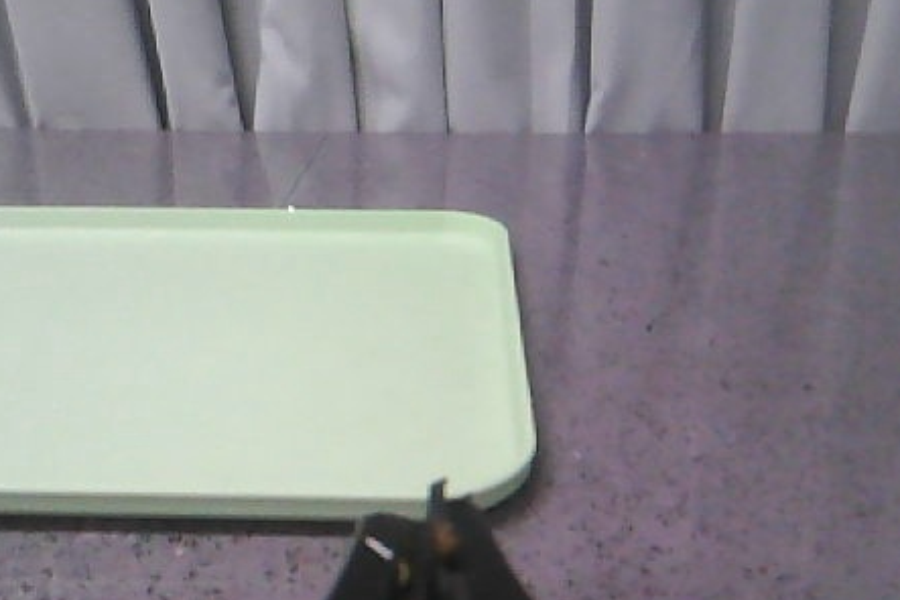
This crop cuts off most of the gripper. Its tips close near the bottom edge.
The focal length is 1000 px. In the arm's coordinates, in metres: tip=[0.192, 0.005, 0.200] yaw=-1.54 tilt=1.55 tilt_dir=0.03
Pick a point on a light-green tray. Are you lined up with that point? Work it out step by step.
Light-green tray: at (149, 356)
Going straight down, the gripper lands: below the image
Gap right in the image ≈ -0.108 m
Gap up in the image ≈ 0.259 m
Image right, in the arm's axes = (cos(yaw), sin(yaw)) = (cos(-1.54), sin(-1.54)) = (0.031, -1.000)
Image up, in the arm's axes = (-sin(yaw), cos(yaw)) = (1.000, 0.031)
Move = gap right · image right + gap up · image up = -0.108 · (0.031, -1.000) + 0.259 · (1.000, 0.031) = (0.256, 0.116) m
New position = tip + move = (0.192, 0.005) + (0.256, 0.116) = (0.448, 0.121) m
Length of the move = √(0.256² + 0.116²) = 0.281 m
Lined up (within 0.02 m)? 0.281 ≥ 0.02, so no
